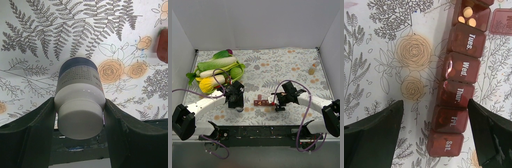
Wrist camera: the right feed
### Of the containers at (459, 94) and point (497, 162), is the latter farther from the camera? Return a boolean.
false

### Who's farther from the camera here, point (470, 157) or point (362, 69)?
It would be point (470, 157).

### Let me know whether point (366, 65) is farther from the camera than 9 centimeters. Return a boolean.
true

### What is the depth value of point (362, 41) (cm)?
Maybe 14.8 centimeters.

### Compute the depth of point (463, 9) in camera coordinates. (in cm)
Somewhere near 14.2 centimeters.

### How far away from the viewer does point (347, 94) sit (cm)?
Point (347, 94) sits about 15.2 centimeters away.

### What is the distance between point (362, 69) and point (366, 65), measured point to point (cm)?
Close to 0.5 centimeters.

